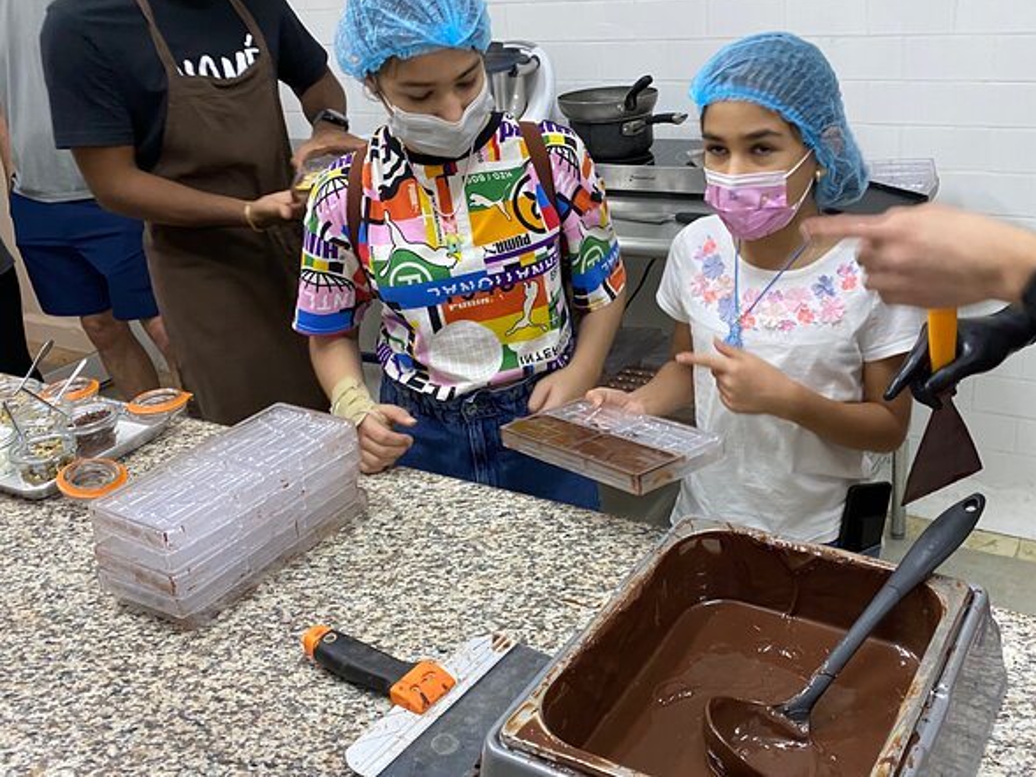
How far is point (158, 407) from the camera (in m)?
1.47
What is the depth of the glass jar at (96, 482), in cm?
131.1
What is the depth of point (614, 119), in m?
2.49
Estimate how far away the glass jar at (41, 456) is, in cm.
132.2
